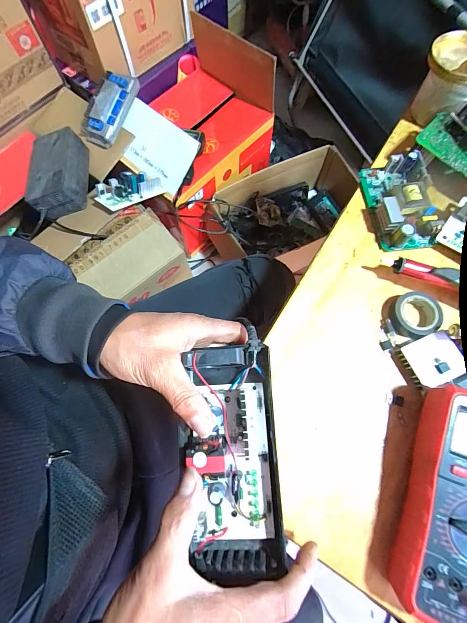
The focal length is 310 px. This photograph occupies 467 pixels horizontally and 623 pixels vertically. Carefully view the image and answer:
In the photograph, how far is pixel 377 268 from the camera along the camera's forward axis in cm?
36.4

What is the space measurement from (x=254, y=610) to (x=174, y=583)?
0.06 meters

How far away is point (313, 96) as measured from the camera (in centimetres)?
103.9

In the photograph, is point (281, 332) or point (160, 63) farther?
point (160, 63)

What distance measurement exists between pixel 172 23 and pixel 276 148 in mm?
484

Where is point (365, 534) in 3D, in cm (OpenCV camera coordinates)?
(11.9, 20.1, 27.5)

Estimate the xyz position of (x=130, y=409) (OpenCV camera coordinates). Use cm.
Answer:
(-13.8, 13.0, 40.8)

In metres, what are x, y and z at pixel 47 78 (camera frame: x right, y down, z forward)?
(-0.467, -0.585, 0.765)

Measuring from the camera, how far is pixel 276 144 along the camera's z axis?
1.12 metres

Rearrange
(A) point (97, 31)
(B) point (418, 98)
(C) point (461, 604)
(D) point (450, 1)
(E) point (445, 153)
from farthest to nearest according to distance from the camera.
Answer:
(A) point (97, 31), (D) point (450, 1), (B) point (418, 98), (E) point (445, 153), (C) point (461, 604)

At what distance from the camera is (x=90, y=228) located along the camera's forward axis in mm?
668

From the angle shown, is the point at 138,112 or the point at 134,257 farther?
the point at 138,112

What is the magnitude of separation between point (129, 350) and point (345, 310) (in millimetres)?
238

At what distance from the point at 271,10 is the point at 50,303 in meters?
1.46

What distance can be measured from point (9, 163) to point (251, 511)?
988 mm

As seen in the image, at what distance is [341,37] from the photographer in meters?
0.81

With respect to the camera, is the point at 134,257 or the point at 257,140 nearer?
the point at 134,257

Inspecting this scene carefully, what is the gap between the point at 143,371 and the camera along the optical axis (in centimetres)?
24.0

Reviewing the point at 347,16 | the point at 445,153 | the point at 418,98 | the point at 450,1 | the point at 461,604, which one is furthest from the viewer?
the point at 347,16

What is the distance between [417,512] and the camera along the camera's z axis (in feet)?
0.82

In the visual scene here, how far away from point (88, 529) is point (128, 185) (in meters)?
0.63

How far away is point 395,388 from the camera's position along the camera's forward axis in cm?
31.7

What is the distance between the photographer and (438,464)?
25.5 centimetres
